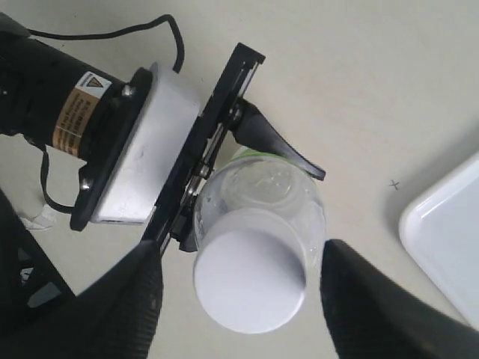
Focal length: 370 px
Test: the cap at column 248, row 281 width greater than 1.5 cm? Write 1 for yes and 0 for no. 1
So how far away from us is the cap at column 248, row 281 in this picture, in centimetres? ~12.5 cm
